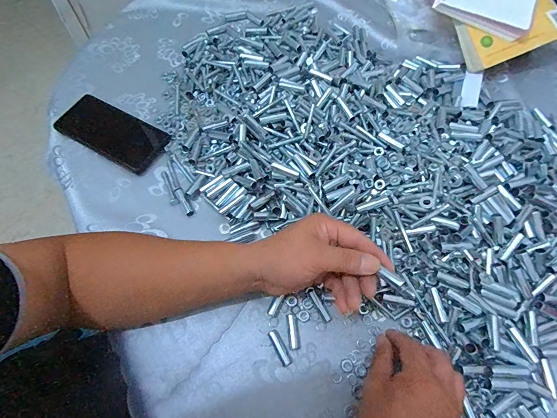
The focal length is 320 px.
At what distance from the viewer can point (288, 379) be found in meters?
0.352

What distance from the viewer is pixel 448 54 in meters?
0.552

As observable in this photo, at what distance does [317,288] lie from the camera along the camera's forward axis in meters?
0.386

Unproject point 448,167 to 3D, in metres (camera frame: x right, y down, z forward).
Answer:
(0.219, -0.054, 0.414)

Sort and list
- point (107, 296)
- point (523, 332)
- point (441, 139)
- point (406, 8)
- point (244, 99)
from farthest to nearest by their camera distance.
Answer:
point (406, 8) > point (244, 99) > point (441, 139) > point (523, 332) > point (107, 296)

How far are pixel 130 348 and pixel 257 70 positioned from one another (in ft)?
1.415

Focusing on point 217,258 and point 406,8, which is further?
point 406,8

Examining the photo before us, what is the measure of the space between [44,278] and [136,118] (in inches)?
11.01

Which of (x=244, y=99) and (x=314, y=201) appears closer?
(x=314, y=201)

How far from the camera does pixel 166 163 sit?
0.461 meters

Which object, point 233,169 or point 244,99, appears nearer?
point 233,169

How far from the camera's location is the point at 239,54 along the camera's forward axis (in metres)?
0.527

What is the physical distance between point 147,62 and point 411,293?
544mm

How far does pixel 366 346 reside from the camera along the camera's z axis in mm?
369

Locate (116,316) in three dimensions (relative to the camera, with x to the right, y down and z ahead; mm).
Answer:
(-167, 111, 332)

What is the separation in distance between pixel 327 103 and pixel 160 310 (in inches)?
13.83

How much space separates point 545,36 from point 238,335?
2.115ft

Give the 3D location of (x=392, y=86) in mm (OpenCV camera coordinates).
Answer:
(177, -190, 499)

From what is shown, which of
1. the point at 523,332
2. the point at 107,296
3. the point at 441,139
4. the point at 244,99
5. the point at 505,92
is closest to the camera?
the point at 107,296

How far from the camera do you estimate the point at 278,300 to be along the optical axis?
38.4cm

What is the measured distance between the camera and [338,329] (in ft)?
1.234

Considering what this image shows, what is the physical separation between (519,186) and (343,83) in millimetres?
279

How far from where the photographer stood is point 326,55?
0.541 meters
